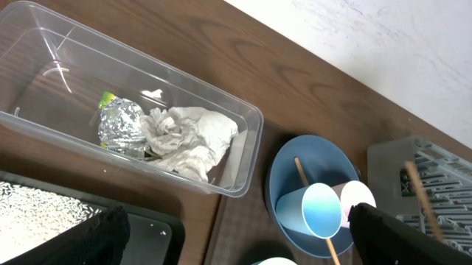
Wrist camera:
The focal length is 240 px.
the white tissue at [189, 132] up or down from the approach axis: down
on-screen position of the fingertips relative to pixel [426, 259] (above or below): above
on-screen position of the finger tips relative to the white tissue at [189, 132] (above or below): below
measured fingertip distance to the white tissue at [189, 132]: 11 in
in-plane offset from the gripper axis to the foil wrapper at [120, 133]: left 6 in, then down 3 in
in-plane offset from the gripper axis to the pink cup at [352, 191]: right 7 in, then down 7 in
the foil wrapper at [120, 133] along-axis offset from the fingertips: 9 in
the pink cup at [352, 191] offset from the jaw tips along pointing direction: 9 in
